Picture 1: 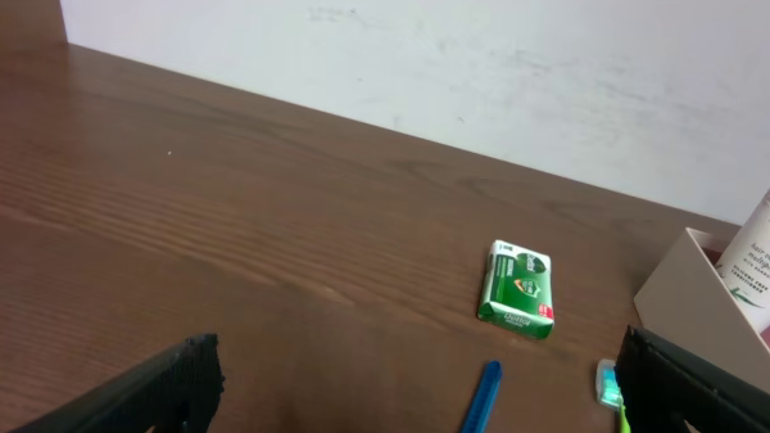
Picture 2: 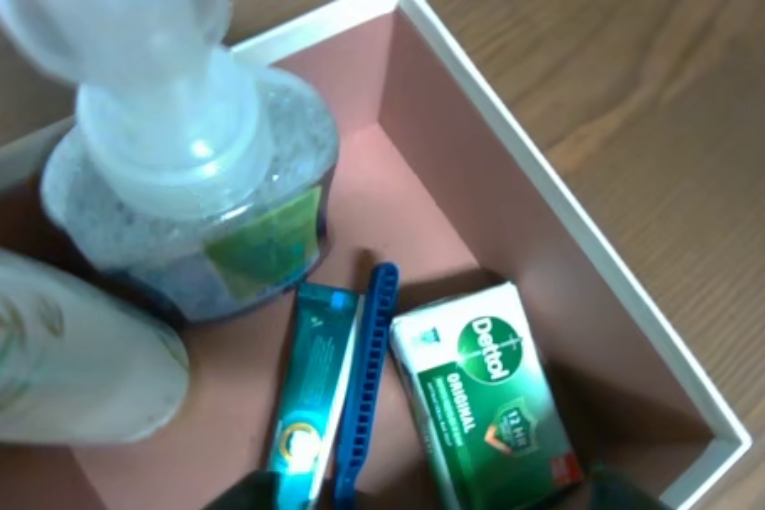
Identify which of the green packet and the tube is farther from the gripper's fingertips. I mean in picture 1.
the tube
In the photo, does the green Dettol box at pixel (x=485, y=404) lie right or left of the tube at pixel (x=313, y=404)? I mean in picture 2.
right
